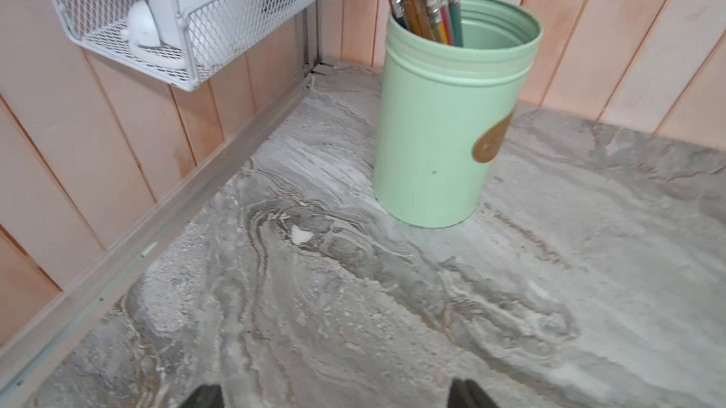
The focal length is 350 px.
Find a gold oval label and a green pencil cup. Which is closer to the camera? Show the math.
Gold oval label: pixel (486, 149), depth ≈ 27.2 cm
Green pencil cup: pixel (451, 89), depth ≈ 23.7 cm
Comparison: 23.7 < 27.2
Answer: green pencil cup
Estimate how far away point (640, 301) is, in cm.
27.6
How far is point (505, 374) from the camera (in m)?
0.240
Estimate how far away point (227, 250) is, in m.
0.311
